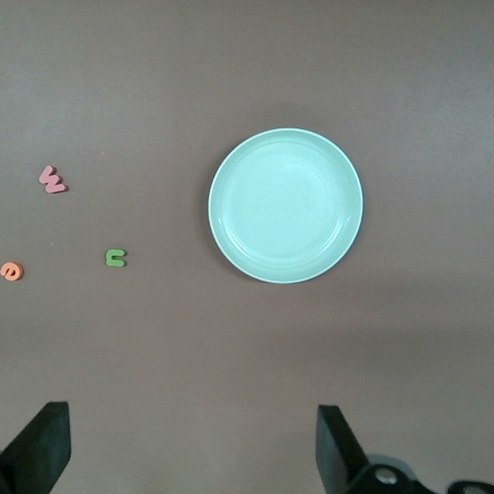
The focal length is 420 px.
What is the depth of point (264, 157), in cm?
54.4
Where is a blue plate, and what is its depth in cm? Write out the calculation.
Pixel: (285, 192)
Edge pixels: (230, 261), (341, 150)
Span in pixels = √((341 - 230)² + (261 - 150)²) = 157 px
Physical span ≈ 19.8 cm
Distance = focal length × physical span / span in pixels = 420 × 19.8 / 157 = 53.0 cm
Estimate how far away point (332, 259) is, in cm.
55.4
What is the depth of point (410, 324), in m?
0.593
